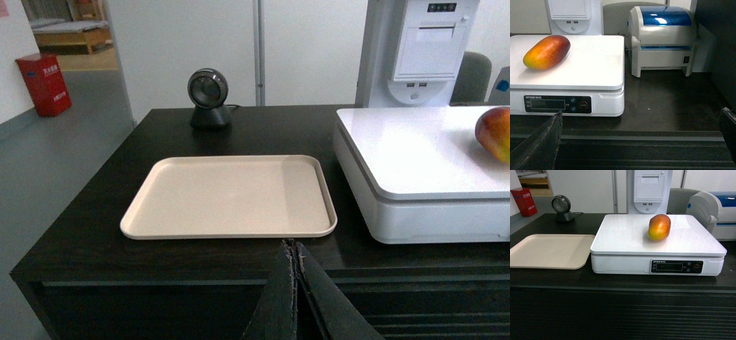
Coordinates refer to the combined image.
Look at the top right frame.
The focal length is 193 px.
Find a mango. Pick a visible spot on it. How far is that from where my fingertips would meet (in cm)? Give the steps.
Where the fingertips would meet: pixel (637, 118), depth ~ 10.1 cm
Mango: pixel (546, 52), depth ~ 38.5 cm
Forward = object depth - fingertip depth = 38.5 - 10.1 = 28.4 cm
Right of the fingertips ~ -15.7 cm
Down from the fingertips ~ -6.8 cm
Distance = sqrt(forward**2 + right**2 + down**2) = sqrt(28.4**2 + (-15.7)**2 + (-6.8)**2) = 33.2 cm
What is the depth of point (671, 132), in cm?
38.3
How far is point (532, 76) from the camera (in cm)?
38.7
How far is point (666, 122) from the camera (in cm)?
40.3
